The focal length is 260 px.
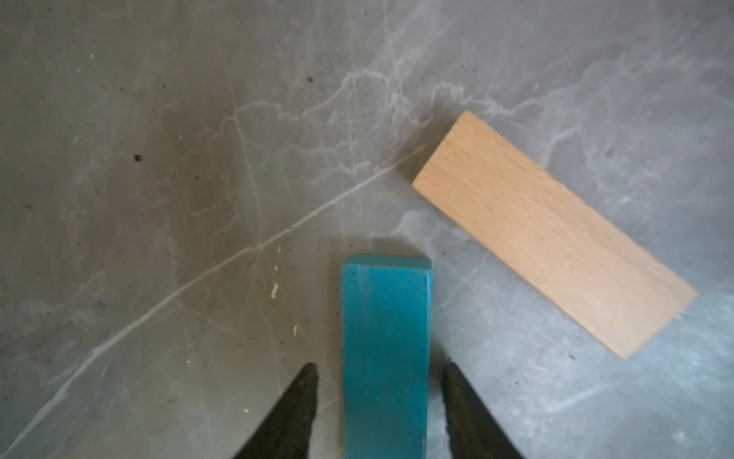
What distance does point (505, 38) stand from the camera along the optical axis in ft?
0.262

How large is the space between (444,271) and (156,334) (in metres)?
0.139

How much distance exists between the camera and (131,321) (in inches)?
5.00

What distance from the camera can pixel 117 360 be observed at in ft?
0.434

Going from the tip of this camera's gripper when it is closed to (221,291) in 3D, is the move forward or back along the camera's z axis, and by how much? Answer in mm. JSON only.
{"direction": "forward", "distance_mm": 19}

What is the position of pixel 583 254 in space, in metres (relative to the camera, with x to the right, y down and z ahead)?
(0.058, 0.006, 0.073)

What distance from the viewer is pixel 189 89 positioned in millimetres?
103

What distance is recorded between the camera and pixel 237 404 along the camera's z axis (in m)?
0.121

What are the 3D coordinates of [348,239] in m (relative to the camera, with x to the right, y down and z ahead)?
(-0.010, 0.003, 0.099)

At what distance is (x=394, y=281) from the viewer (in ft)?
0.271

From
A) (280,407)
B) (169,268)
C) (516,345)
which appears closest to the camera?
(280,407)

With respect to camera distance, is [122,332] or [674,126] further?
[122,332]

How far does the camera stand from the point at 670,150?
7.6cm

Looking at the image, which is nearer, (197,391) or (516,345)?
(516,345)

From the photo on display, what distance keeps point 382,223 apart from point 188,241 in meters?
0.088

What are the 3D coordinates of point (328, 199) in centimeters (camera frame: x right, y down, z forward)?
(-1.8, -1.1, 9.8)

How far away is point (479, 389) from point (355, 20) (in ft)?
0.430

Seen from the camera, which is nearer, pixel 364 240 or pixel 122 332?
pixel 364 240

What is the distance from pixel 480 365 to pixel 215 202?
0.122 m

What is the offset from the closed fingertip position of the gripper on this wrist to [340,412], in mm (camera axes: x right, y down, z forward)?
(-16, 22, 15)

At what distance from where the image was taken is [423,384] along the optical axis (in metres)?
0.083

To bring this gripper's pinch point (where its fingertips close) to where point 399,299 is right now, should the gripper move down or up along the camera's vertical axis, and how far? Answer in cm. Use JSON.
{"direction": "up", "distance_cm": 3.0}

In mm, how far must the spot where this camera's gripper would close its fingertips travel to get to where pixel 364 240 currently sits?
48

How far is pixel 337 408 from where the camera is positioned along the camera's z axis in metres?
0.110

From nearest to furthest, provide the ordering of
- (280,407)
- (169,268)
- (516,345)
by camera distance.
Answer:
1. (280,407)
2. (516,345)
3. (169,268)

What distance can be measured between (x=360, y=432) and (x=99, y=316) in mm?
144
